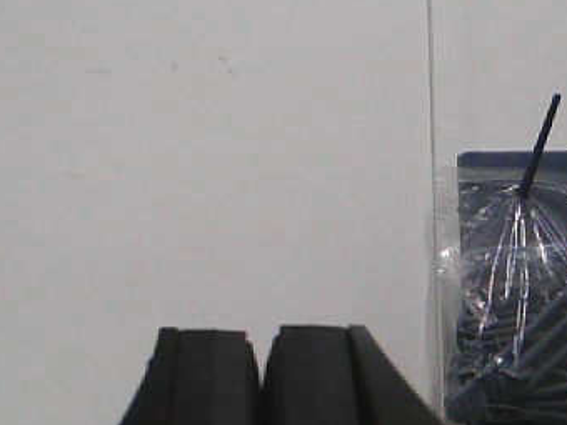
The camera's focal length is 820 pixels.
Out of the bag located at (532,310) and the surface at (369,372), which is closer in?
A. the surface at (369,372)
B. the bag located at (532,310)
A. the surface at (369,372)
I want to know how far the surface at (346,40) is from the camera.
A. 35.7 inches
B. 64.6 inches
A. 35.7 inches
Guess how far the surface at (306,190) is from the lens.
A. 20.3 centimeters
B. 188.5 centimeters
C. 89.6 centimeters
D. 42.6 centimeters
C. 89.6 centimeters
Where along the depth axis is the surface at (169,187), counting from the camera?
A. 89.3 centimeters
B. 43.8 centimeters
A. 89.3 centimeters
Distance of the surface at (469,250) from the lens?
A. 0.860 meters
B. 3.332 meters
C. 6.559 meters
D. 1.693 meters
A. 0.860 meters
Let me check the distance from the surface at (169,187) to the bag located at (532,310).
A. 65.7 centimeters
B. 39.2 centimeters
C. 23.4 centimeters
B. 39.2 centimeters
